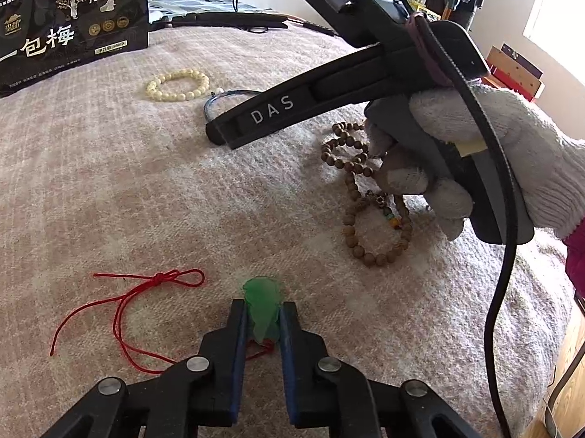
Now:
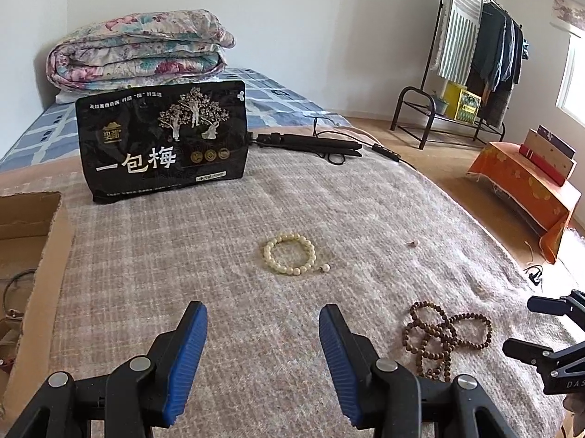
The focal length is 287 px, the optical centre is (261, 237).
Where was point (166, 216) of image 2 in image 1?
[58, 85]
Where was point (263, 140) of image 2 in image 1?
[177, 20]
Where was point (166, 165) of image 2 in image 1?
[63, 43]
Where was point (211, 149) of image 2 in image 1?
[109, 19]
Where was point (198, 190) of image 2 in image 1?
[96, 62]
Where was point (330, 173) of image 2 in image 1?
[247, 37]
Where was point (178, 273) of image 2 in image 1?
[51, 121]
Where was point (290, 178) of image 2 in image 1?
[198, 40]
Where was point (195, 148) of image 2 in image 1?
[93, 22]
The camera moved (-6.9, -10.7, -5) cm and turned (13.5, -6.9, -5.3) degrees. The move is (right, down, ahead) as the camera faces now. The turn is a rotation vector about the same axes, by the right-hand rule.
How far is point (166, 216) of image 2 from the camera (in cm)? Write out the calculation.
Match in image 1: (58, 85)
Lens distortion: too large to triangulate
Estimated depth ≈ 34.4 cm
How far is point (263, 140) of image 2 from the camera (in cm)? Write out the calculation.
Match in image 1: (177, 20)
Lens distortion: too large to triangulate
Estimated depth ≈ 52.4 cm
